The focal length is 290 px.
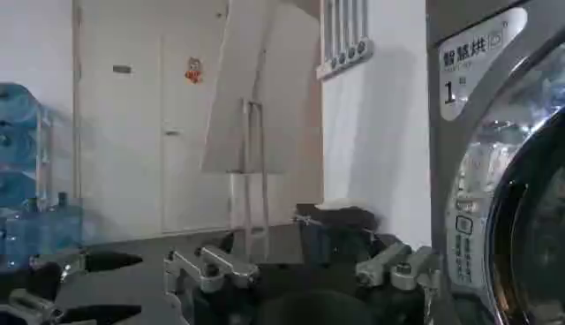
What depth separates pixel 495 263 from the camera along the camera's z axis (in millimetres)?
379

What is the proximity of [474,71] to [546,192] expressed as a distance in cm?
19.2

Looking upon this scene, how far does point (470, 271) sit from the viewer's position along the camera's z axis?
1.316ft

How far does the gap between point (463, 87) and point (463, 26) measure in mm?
96

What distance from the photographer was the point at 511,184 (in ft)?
1.216

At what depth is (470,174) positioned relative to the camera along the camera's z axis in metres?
0.404

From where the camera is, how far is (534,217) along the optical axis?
377 mm

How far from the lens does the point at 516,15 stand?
379 millimetres

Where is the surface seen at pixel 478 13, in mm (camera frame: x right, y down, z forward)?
(286, -230, 430)

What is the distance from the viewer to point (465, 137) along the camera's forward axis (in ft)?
1.454

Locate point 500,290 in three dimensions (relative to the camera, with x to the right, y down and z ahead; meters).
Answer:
(0.280, 0.160, 0.377)

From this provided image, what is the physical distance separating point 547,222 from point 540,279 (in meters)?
0.075

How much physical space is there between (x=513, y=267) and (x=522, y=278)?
0.016m

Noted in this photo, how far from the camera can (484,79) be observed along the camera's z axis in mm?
417

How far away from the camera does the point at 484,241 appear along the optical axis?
0.383 m

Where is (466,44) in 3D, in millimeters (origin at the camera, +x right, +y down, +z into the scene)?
(278, -190, 445)

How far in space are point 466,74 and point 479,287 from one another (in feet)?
1.015

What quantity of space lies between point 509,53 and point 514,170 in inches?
6.09
